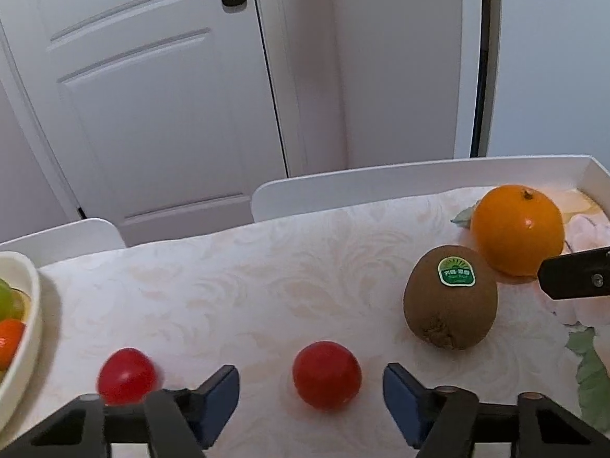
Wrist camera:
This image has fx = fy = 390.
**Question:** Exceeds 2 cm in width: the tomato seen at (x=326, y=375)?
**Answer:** yes

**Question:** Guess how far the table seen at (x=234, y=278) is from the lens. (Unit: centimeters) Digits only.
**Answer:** 24.7

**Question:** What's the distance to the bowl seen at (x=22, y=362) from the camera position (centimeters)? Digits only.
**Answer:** 18.2

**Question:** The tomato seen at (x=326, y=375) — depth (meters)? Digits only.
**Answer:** 0.170

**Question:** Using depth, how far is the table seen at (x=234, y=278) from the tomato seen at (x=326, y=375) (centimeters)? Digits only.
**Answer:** 10.5

